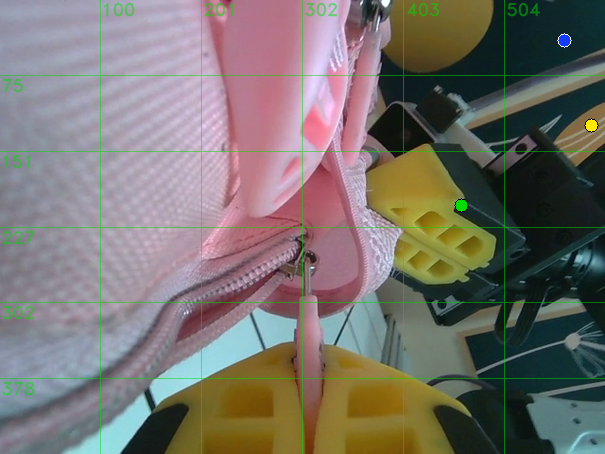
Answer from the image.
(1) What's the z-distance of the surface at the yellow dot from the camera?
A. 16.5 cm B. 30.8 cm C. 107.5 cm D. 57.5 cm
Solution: D. 57.5 cm
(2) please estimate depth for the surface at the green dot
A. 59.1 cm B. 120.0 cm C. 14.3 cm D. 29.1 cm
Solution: C. 14.3 cm
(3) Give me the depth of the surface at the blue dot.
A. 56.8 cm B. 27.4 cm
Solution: A. 56.8 cm
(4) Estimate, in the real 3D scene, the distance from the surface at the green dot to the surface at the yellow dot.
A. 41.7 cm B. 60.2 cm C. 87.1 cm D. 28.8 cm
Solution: B. 60.2 cm
